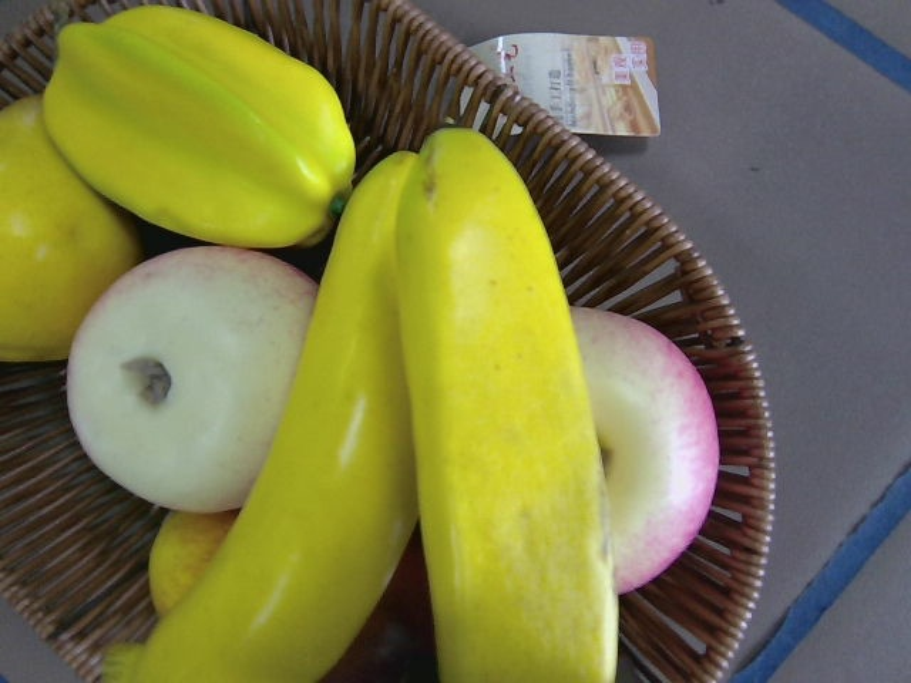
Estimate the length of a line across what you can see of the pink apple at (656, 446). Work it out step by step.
Actual size ≈ 6.2 cm
Endpoints: (636, 320), (675, 558)
Apparent size = √((675 - 636)² + (558 - 320)²) = 241 px
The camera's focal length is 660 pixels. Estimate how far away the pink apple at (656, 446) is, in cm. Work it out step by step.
Depth = focal length · actual size / apparent size = 660 · 6.2 / 241 = 17.0 cm
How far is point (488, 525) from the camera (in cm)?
11.3
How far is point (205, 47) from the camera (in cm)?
20.0
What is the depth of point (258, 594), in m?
0.131
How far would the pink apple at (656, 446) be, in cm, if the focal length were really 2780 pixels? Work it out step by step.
Depth = focal length · actual size / apparent size = 2780 · 6.2 / 241 = 71.5 cm
